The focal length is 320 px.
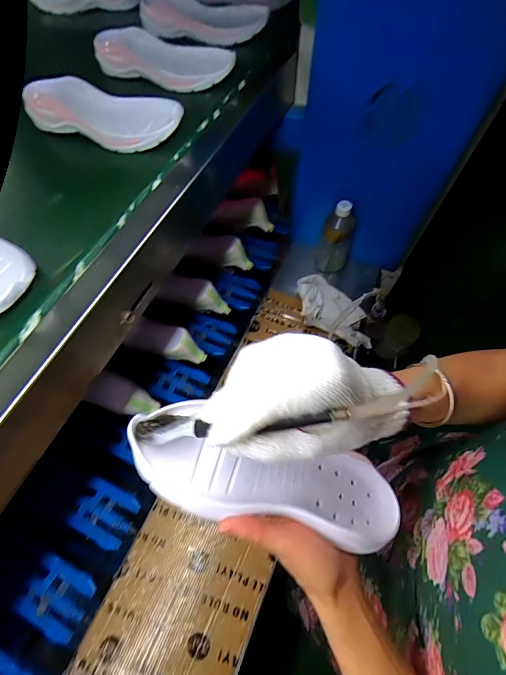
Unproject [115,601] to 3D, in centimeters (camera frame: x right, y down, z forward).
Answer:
(-22.0, 42.3, 50.6)

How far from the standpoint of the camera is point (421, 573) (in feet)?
0.830

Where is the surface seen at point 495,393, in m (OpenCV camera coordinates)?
(0.228, 0.053, 0.298)

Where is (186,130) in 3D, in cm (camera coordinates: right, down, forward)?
(-9.4, -29.2, 44.6)

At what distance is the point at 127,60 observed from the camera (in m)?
0.492

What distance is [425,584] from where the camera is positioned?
0.797ft

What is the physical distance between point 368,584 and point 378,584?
1.4 cm

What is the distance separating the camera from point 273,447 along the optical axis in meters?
0.212

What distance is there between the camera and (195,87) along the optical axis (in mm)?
500

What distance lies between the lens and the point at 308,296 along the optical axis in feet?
2.301

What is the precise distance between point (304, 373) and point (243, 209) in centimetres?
73.5

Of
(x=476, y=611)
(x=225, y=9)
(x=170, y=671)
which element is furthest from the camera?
(x=225, y=9)

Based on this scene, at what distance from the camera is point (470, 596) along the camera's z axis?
187 mm

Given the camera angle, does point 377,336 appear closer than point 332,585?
No

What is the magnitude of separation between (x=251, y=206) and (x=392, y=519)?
76.0 centimetres

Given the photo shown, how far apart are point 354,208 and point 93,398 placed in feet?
2.197

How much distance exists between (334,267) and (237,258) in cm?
24.5

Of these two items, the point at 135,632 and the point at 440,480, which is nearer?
the point at 440,480

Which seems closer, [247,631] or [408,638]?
[408,638]

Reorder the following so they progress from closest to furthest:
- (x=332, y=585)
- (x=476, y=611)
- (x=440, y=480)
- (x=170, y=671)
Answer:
(x=476, y=611) < (x=332, y=585) < (x=440, y=480) < (x=170, y=671)

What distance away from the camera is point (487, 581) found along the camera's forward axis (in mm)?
180

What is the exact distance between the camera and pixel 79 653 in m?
0.483

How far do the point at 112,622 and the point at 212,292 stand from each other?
0.608 meters
